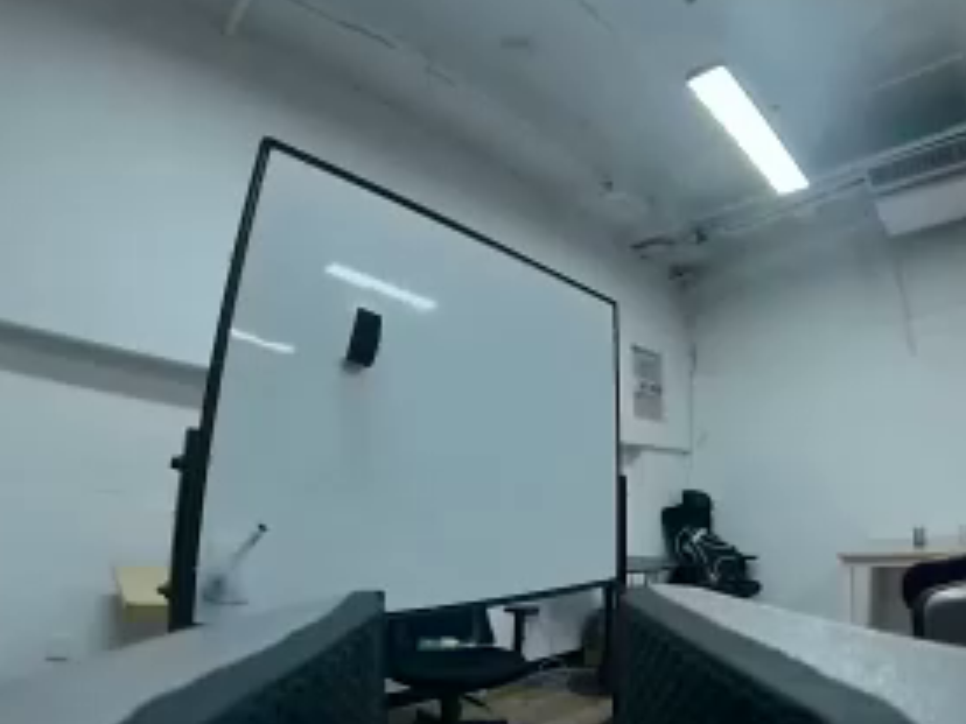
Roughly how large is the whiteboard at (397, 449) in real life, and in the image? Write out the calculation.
Real size: about 89.2 cm
Edge pixels: (394, 607), (402, 198)
Size in pixels = sqrt((402 - 394)^2 + (607 - 198)^2) = 409 px
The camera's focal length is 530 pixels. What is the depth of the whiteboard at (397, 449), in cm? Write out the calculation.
Depth = focal length * real size / size in pixels = 530 * 89.2 / 409 = 115.6 cm
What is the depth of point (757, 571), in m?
3.705
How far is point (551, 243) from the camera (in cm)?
354.1
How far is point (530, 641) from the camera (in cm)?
292.9
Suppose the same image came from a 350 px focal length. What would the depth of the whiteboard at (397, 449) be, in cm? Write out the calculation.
Depth = focal length * real size / size in pixels = 350 * 89.2 / 409 = 76.3 cm
